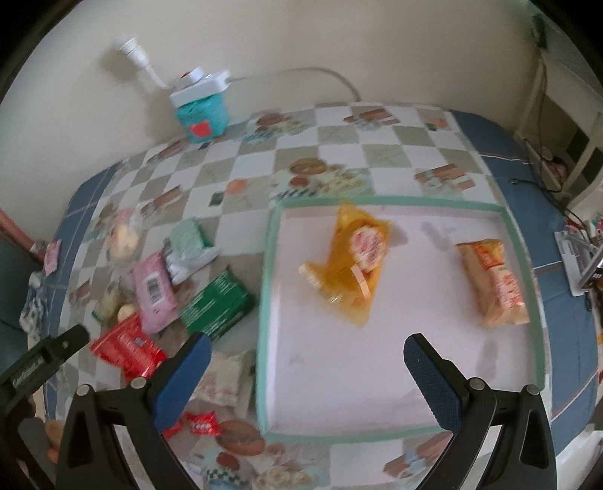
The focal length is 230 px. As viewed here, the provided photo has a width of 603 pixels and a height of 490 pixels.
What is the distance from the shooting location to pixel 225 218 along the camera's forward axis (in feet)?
0.938

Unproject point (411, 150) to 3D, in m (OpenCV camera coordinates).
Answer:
(0.166, -0.181, 0.305)

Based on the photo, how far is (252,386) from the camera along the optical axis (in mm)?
192

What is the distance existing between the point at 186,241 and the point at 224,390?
6.69 inches

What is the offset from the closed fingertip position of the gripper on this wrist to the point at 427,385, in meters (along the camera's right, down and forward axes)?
(0.048, 0.012, -0.055)

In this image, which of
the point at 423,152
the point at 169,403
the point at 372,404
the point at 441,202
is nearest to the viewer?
the point at 169,403

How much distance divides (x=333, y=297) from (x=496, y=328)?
18.9cm

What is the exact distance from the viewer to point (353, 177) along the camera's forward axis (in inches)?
11.42

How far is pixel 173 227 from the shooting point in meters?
0.295

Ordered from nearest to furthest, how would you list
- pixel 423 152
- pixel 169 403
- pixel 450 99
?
pixel 169 403 < pixel 423 152 < pixel 450 99

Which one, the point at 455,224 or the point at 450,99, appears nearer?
the point at 455,224

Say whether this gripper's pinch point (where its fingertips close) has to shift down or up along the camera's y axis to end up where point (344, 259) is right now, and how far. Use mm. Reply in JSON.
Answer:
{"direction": "up", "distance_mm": 42}

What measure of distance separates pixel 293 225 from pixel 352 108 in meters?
0.295

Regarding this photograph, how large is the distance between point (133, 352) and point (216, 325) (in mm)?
99

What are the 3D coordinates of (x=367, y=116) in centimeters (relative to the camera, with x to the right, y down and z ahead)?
(11.4, -27.6, 35.3)

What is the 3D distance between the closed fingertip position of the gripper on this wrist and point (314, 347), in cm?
8.5

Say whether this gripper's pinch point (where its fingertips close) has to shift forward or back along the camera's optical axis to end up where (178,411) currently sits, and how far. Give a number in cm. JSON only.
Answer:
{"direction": "back", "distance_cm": 6.5}

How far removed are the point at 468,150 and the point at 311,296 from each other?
374mm

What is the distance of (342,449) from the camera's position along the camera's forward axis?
6.34 inches

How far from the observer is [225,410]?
188 mm

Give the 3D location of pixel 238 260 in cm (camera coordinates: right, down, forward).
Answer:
(-7.7, -0.6, 25.6)

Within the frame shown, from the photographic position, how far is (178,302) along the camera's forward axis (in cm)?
24.1

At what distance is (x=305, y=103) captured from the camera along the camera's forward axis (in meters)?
0.391

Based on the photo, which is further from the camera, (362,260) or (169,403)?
(362,260)

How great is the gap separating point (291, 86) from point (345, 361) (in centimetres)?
47.5

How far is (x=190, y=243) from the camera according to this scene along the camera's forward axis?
24.3cm

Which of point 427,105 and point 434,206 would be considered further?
point 427,105
